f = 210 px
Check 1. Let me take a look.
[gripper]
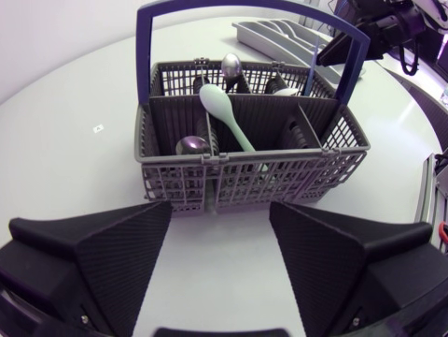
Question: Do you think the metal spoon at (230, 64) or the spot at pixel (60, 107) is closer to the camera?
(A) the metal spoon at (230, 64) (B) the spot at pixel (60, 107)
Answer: A

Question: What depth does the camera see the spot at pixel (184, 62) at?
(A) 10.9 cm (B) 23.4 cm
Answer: B

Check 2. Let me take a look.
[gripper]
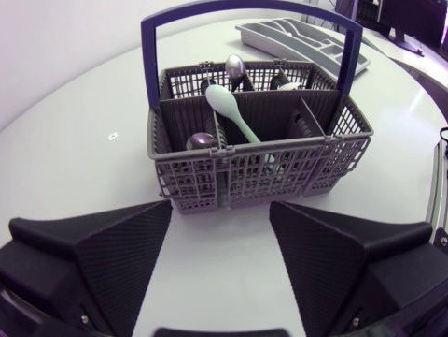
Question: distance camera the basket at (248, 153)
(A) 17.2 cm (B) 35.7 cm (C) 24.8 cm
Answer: A

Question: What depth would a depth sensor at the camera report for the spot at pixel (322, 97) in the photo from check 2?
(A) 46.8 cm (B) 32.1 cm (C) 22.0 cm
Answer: C

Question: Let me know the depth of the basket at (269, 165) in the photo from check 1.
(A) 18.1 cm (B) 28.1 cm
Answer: A

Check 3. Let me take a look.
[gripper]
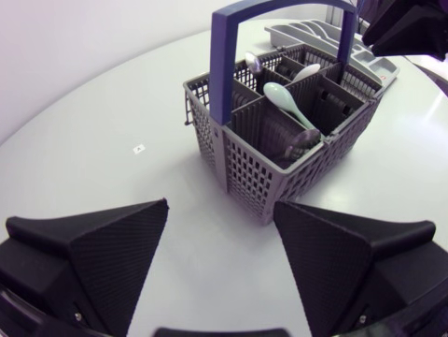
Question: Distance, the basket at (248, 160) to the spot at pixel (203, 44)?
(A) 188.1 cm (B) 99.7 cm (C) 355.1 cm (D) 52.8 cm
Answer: D

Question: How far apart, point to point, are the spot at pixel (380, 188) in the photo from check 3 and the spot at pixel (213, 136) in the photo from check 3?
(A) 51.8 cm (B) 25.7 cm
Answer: B

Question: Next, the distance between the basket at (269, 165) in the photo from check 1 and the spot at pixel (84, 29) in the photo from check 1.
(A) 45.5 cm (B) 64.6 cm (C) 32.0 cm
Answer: B

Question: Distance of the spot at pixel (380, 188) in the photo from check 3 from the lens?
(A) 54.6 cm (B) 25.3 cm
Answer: B

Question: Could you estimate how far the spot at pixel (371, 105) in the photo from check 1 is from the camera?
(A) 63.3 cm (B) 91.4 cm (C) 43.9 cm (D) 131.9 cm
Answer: C

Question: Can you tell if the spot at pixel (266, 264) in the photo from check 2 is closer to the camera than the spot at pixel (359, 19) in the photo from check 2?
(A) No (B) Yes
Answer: B

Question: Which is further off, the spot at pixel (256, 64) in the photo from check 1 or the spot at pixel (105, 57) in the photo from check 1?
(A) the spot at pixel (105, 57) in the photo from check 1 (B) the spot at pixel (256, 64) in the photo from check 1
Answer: A

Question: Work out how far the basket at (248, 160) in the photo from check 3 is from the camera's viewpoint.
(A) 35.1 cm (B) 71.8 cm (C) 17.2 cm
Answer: C

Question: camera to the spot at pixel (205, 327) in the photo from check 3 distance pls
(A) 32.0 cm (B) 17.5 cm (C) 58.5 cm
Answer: B

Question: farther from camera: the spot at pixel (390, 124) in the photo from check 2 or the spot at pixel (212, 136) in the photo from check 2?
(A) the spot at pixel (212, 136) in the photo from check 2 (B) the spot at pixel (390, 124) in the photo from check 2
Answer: B

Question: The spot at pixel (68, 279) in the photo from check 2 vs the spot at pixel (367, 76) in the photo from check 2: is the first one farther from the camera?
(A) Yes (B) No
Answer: B

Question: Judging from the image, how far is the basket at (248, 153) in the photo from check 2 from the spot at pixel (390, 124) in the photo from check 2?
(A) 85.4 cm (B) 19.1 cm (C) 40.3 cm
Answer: C

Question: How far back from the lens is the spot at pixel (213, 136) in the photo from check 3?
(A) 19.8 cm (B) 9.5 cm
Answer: A

